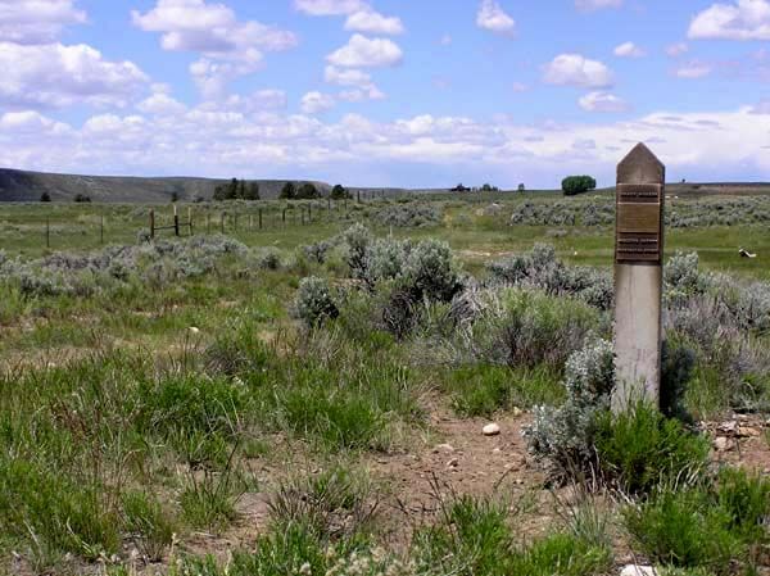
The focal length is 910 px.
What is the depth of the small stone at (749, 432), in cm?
619.5
